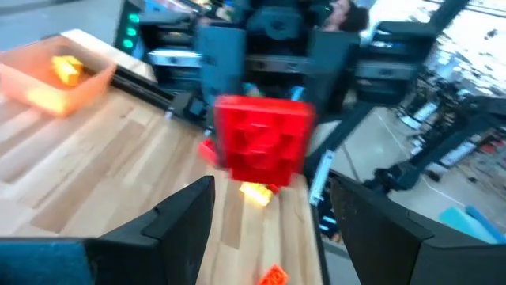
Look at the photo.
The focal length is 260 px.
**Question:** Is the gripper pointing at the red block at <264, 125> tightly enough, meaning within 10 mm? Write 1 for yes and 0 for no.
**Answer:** 0

